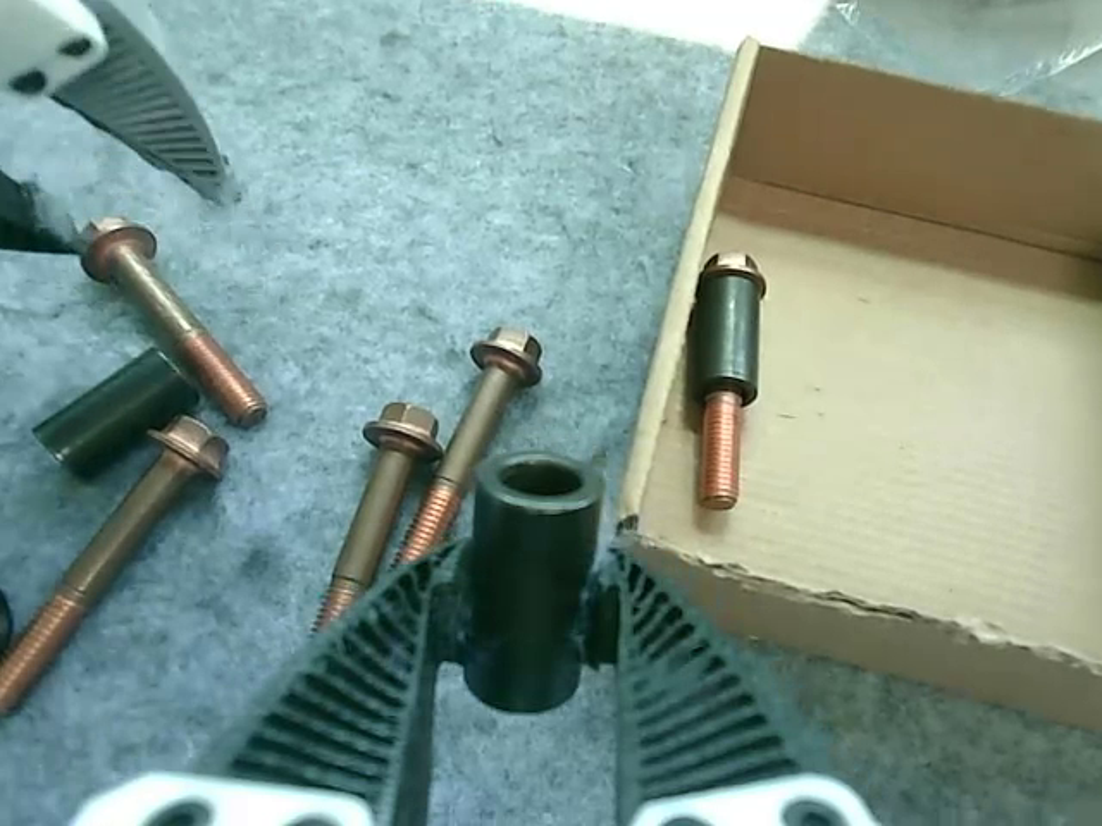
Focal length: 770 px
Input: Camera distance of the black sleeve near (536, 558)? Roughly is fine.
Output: The depth is 11 centimeters.
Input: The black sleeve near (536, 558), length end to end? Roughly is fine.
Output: Approximately 4 centimeters.
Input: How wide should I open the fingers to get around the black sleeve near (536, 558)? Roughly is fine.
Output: Probably around 2 centimeters.
